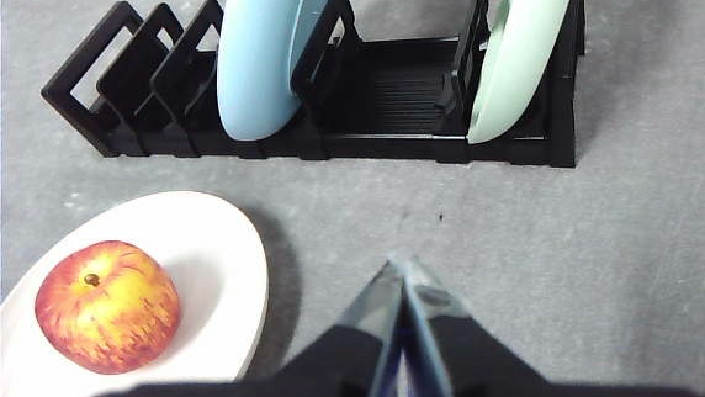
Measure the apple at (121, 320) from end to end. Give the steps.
True span ≈ 7.7 cm
Opposite edges: (62, 261), (156, 355)
Span in pixels = √((156 − 62)² + (355 − 261)²) = 133 px
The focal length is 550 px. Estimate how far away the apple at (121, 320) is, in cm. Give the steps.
Depth = focal length × true span ÷ span in pixels = 550 × 7.7 ÷ 133 = 31.8 cm
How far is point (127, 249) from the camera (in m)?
0.331
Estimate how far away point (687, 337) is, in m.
0.276
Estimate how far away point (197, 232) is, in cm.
38.9
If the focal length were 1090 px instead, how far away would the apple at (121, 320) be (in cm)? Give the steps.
Depth = focal length × true span ÷ span in pixels = 1090 × 7.7 ÷ 133 = 63.1 cm
